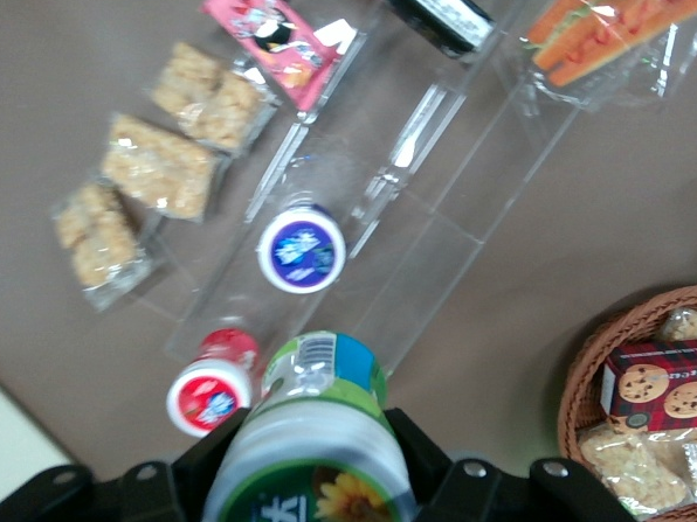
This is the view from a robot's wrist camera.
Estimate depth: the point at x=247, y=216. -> About 46.0 centimetres.
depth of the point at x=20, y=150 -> About 43.7 centimetres.
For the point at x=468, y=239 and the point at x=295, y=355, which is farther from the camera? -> The point at x=468, y=239.
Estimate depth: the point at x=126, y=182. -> About 42.4 centimetres.
